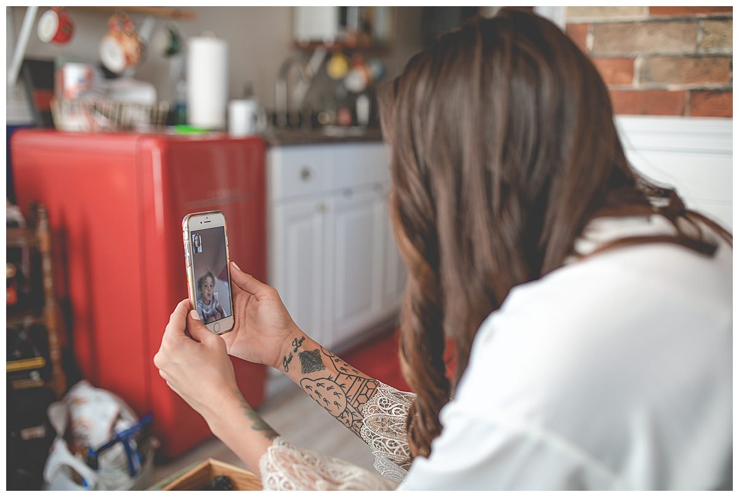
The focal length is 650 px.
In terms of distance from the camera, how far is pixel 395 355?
2.39m

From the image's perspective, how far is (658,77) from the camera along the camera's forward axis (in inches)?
56.6

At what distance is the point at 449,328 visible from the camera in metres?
0.64

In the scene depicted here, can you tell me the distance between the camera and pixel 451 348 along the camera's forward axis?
75 centimetres

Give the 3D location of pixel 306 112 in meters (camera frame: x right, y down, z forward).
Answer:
(-0.28, -0.61, 2.93)

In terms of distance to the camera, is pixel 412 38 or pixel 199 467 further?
pixel 412 38

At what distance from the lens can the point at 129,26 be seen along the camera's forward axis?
1.91 meters

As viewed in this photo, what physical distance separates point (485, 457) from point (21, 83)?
177 centimetres

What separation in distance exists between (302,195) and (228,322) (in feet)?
4.24

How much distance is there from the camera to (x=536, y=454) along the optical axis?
491 millimetres

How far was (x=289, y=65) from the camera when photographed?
2.81m

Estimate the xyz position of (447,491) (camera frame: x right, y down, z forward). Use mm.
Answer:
(64, 199, 538)

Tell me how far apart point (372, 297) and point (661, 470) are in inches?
79.0

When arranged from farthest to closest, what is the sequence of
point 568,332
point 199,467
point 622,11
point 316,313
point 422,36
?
point 422,36
point 316,313
point 622,11
point 199,467
point 568,332

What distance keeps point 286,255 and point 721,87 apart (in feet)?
4.00

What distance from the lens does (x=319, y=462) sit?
72 cm

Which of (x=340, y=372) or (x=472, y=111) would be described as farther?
(x=340, y=372)

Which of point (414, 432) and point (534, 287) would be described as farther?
point (414, 432)

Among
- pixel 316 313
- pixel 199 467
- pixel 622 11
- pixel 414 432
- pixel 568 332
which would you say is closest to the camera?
pixel 568 332

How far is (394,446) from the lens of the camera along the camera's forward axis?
0.87 metres

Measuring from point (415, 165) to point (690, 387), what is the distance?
297 millimetres

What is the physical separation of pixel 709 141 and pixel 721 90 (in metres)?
0.11

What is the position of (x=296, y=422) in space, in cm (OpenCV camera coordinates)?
(-21, 50, 187)
